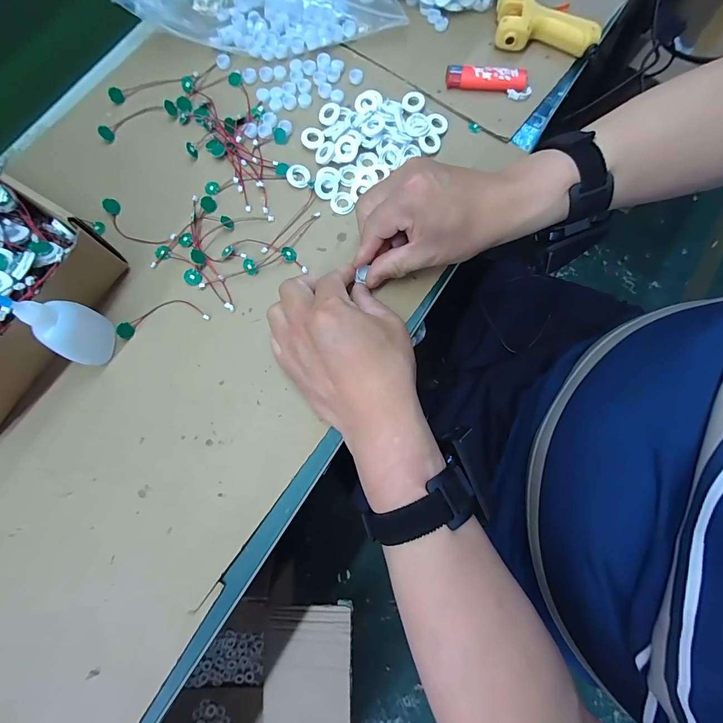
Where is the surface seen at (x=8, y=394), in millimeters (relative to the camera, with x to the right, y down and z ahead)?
(-290, 27, 303)

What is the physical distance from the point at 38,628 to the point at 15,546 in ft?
0.207

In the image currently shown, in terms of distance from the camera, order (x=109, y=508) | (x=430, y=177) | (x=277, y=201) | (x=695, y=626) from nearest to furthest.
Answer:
(x=695, y=626), (x=430, y=177), (x=109, y=508), (x=277, y=201)

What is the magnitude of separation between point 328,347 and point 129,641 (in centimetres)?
26.9

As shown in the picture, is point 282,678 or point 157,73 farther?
point 282,678

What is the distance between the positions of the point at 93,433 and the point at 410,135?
39.8cm

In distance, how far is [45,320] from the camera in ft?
0.862

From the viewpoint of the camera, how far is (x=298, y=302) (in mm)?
292

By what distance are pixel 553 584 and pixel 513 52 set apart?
524 millimetres

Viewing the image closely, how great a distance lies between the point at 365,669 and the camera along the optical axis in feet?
2.916

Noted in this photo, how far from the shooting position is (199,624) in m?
0.277

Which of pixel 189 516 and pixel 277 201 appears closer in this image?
pixel 189 516

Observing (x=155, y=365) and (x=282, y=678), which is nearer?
(x=155, y=365)

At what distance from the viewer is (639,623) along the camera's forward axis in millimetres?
238

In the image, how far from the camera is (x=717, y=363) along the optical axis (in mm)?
255

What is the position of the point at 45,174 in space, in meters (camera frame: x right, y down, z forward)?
(-0.314, -0.186, 0.366)

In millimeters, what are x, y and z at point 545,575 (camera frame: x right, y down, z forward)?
(155, 179, 309)

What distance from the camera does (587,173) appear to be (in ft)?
0.930

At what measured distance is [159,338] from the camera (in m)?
0.329

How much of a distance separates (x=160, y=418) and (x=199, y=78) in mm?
357

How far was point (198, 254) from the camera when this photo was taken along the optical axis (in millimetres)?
334

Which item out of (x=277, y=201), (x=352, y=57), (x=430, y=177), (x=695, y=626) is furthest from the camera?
(x=352, y=57)

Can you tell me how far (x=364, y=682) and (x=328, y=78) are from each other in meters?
1.176
